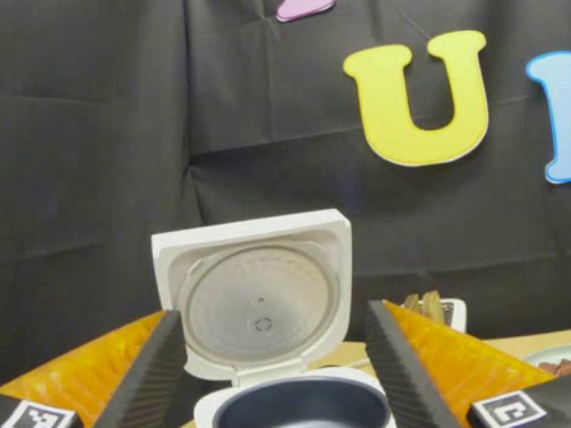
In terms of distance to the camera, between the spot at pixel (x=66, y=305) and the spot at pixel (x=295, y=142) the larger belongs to the spot at pixel (x=295, y=142).
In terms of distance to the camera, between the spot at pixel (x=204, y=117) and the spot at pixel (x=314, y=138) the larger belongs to the spot at pixel (x=204, y=117).
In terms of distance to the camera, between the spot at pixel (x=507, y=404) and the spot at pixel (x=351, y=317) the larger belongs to the spot at pixel (x=351, y=317).
